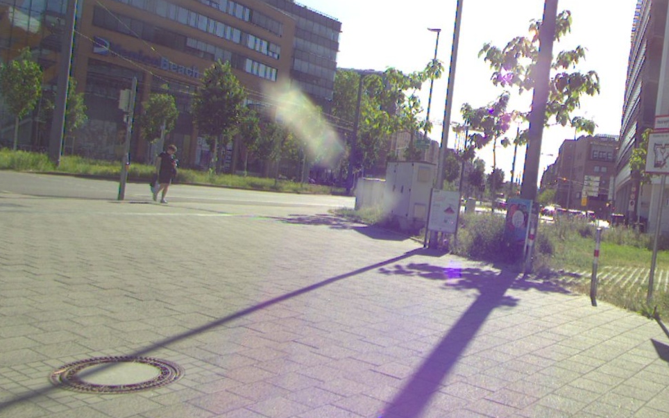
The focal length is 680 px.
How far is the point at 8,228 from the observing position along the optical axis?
11.7 metres

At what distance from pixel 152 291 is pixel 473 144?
1070 inches

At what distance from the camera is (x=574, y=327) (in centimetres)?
713

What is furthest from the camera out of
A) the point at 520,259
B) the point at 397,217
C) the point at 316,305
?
the point at 397,217

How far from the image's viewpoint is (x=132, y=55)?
8135 centimetres

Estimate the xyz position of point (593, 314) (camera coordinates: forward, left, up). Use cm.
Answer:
(804, -317, -126)

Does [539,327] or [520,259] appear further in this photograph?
[520,259]

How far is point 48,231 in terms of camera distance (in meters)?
11.8

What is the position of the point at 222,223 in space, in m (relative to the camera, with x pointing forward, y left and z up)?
(16.36, 2.48, -0.31)

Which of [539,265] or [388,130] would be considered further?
[388,130]

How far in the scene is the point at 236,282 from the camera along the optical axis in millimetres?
8261

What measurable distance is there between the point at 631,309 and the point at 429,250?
6207 millimetres

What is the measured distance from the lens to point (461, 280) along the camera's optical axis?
1006 cm

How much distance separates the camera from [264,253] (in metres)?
11.3

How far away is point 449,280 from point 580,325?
116 inches

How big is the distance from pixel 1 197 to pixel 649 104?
1900 inches

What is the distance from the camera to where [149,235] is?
485 inches

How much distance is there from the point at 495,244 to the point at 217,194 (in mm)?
22304

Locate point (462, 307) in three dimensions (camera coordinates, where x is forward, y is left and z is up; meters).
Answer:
(7.76, -1.48, -1.10)

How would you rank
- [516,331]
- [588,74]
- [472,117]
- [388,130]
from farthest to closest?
1. [472,117]
2. [388,130]
3. [588,74]
4. [516,331]

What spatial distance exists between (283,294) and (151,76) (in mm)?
79816

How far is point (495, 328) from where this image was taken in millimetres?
6836
